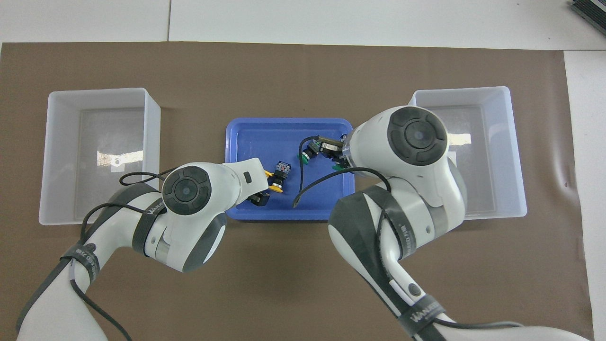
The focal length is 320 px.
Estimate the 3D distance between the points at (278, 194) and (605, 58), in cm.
101.2
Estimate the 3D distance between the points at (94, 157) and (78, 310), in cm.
61.6
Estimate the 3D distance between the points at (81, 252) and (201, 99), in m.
0.56
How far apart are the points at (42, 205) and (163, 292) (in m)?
0.35
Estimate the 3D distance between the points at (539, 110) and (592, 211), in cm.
30.3
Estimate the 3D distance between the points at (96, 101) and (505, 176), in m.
1.11
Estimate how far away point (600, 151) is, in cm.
89.3
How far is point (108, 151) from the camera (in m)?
0.88
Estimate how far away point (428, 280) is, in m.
0.85
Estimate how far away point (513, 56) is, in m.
0.93
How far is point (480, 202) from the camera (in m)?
0.87
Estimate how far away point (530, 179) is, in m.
0.88
